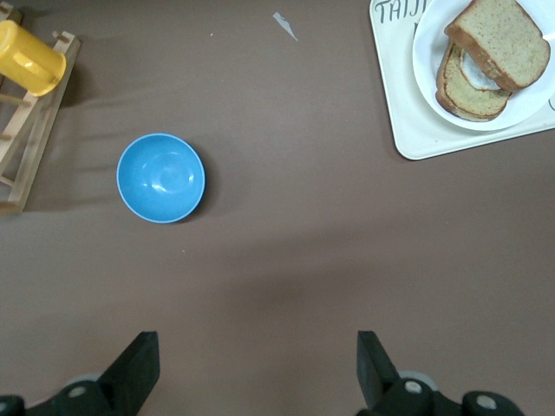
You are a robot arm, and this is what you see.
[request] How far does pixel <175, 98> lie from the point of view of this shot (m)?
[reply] It's 0.540 meters away.
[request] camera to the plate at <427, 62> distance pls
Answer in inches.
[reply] 20.6 inches from the camera.
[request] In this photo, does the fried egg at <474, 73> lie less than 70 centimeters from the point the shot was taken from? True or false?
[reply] true
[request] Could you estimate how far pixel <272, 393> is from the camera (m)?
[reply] Its depth is about 0.593 meters.
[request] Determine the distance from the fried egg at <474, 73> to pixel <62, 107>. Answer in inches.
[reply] I'd say 25.6 inches.
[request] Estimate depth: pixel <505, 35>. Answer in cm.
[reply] About 45.6 centimeters from the camera.
